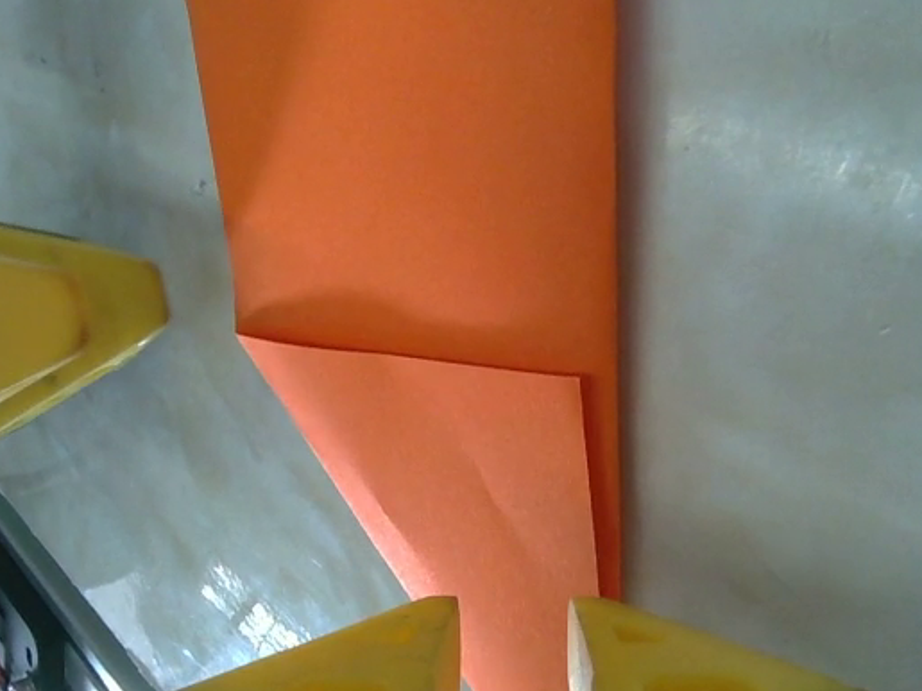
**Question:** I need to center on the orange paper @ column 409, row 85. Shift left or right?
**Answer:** Left

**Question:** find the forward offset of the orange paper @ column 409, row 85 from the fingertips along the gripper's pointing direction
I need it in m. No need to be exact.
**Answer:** 0.06m

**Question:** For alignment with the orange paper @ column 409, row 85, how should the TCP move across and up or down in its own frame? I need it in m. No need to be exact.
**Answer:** 0.02m to the left / 0.06m up

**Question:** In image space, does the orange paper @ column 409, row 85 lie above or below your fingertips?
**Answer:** Above

